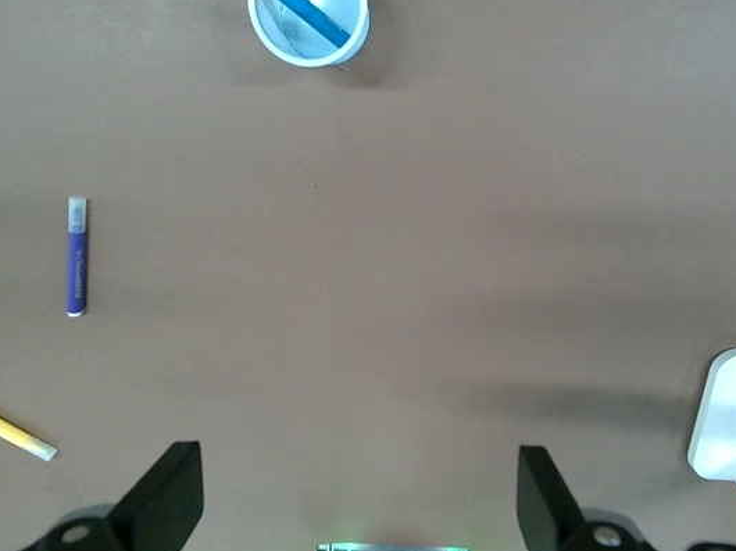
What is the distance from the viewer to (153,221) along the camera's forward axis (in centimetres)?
56.4

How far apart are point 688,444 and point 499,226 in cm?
35.6

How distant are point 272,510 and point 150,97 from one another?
496 millimetres

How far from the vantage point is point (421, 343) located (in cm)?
59.1

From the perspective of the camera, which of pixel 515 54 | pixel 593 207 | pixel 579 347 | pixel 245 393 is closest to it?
pixel 515 54

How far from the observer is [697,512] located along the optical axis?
2.110 feet

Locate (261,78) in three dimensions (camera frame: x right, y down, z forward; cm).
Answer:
(-10.0, -18.7, 51.1)

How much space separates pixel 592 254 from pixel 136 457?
576 mm

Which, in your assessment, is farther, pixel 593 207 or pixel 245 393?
pixel 245 393

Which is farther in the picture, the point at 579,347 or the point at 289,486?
the point at 289,486

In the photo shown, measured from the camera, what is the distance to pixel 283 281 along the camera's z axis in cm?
57.7

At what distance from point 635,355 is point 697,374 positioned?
0.078m

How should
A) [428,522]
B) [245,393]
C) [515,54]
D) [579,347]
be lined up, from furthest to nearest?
[428,522], [245,393], [579,347], [515,54]

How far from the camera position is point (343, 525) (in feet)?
2.229

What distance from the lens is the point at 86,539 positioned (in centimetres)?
10.8

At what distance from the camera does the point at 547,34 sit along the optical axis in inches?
18.91

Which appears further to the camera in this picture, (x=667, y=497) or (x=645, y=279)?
(x=667, y=497)

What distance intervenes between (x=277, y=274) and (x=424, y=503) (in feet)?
1.107

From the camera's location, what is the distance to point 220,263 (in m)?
0.574

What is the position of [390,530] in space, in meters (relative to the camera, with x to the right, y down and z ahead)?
(0.029, 0.321, 0.679)

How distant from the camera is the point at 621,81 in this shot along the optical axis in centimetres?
48.9

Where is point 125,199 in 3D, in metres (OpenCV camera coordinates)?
(-0.246, -0.078, 0.558)

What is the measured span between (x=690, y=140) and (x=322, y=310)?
0.410m
